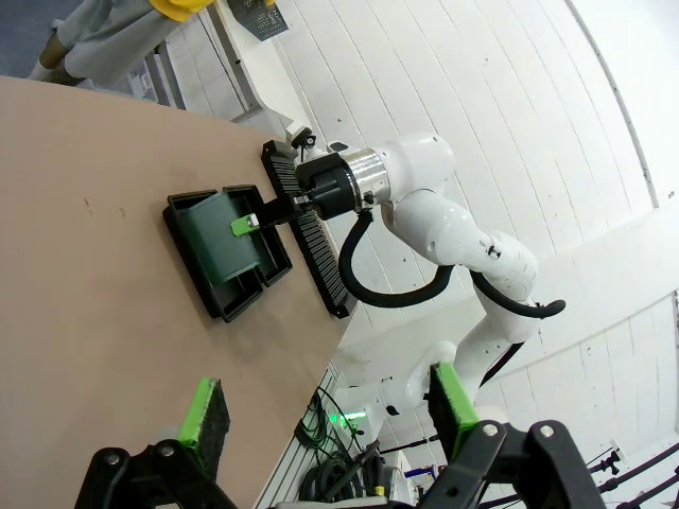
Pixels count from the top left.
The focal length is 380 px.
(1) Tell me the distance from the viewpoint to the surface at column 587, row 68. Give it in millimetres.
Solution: 1591 mm.
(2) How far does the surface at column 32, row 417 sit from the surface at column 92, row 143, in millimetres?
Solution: About 329 mm apart.
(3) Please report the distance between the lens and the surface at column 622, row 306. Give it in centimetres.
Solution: Roughly 171.8 cm.
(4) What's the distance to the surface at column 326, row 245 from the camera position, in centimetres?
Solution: Depth: 107.9 cm.
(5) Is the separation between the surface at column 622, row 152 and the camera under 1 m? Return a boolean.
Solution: false
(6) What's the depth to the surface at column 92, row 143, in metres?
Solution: Around 0.395 m.
